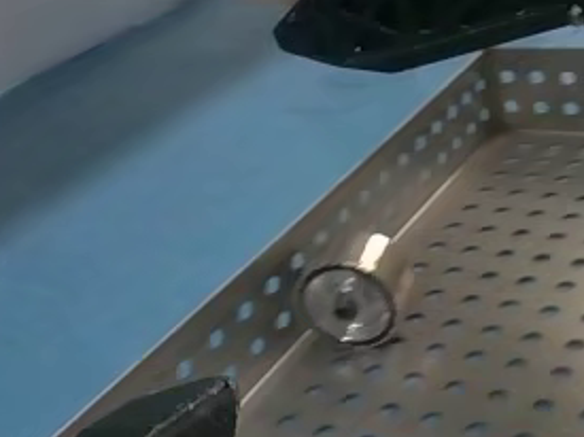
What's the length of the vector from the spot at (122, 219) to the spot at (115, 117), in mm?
151 mm

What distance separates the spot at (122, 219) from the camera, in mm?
428 mm

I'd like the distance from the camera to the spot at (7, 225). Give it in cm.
45.6 cm

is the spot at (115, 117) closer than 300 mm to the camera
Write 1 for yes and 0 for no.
0

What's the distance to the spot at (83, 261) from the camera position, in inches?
15.7 in

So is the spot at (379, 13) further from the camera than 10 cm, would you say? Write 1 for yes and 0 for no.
1

